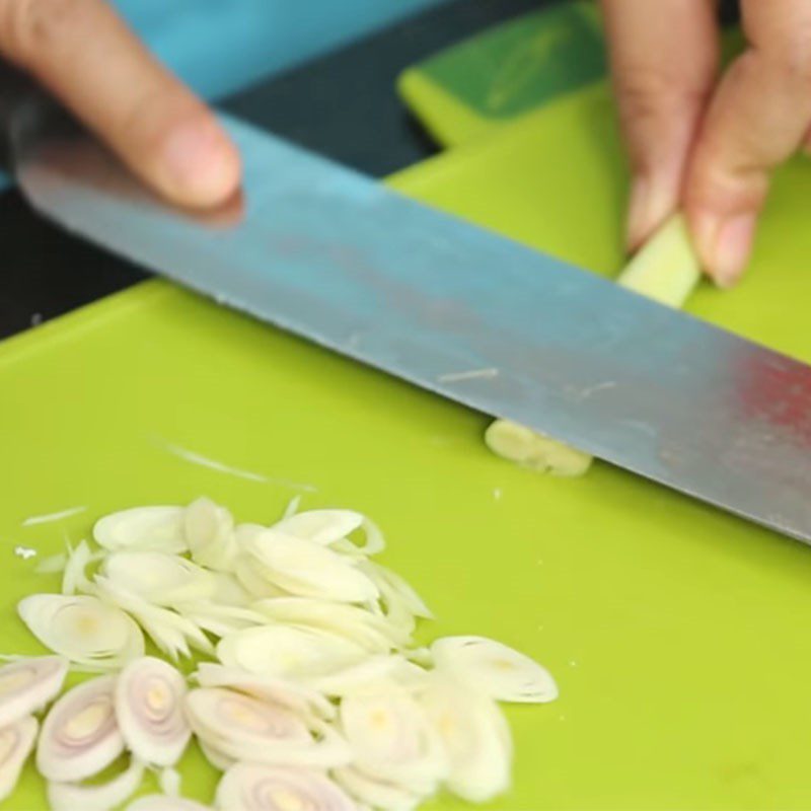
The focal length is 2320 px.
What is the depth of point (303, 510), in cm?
38.1
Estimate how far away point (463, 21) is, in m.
0.512
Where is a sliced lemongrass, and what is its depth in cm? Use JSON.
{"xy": [645, 279], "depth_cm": 41.2}
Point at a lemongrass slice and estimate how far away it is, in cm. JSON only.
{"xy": [261, 730], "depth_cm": 34.4}
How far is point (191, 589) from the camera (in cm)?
36.1
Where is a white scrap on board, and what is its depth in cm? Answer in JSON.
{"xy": [233, 470], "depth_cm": 38.8}
